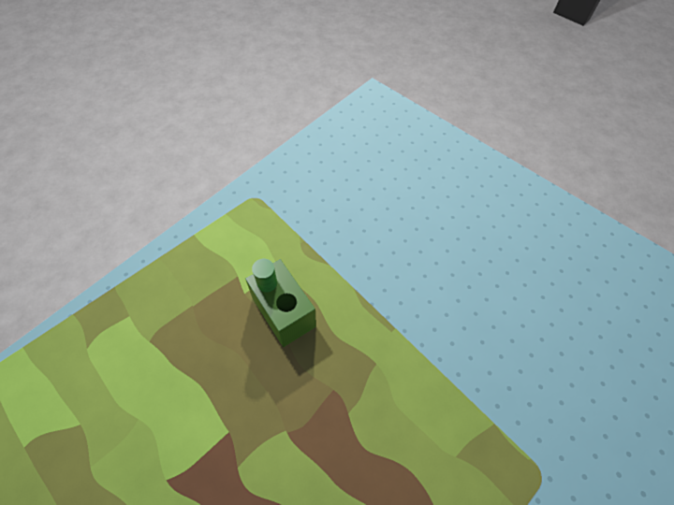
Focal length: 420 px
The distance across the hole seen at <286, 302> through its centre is 2.1 cm.
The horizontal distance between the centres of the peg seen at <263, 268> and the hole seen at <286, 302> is 3.0 cm.
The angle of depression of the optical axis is 60°.
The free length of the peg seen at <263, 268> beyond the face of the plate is 3.2 cm.
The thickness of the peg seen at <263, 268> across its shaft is 2.1 cm.
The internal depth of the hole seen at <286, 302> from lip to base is 3.9 cm.
